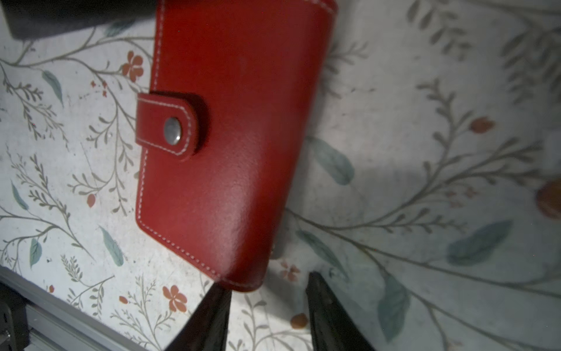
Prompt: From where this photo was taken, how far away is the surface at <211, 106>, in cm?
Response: Roughly 7.8 cm.

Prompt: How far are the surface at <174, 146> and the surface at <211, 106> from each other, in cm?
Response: Roughly 2.2 cm.

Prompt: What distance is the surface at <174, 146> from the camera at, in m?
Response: Roughly 0.082 m.

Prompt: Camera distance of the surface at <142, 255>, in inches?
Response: Roughly 5.0 in.

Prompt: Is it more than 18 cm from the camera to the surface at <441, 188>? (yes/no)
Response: No.

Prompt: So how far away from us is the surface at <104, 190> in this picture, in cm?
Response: Roughly 13.0 cm.

